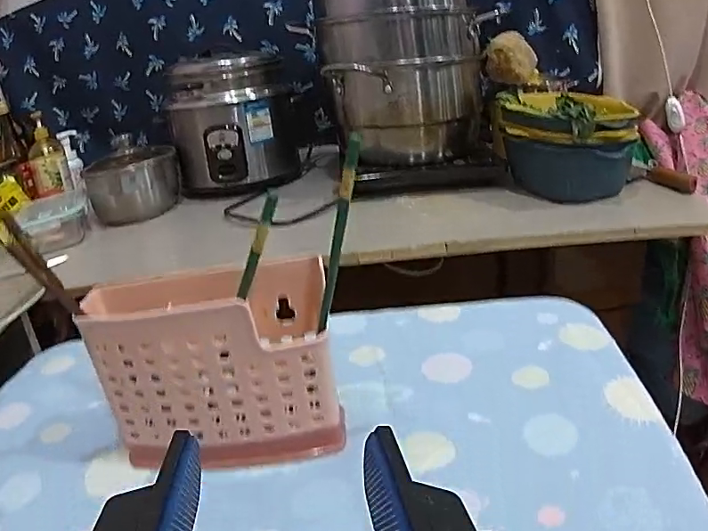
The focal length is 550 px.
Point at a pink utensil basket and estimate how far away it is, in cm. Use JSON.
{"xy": [181, 353], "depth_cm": 39.1}
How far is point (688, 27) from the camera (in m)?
0.829
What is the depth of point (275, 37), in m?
1.116
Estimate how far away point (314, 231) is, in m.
0.790
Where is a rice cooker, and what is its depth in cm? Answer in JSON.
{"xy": [231, 104], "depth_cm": 92.9}
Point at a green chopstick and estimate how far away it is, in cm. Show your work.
Pixel: (260, 240)
Endpoints: (241, 300), (274, 191)
Apparent span = sqrt((274 - 241)**2 + (300 - 191)**2) = 114 px
True span ~ 7.7 cm
Depth = focal length * true span / apparent span = 550 * 7.7 / 114 = 37.1 cm
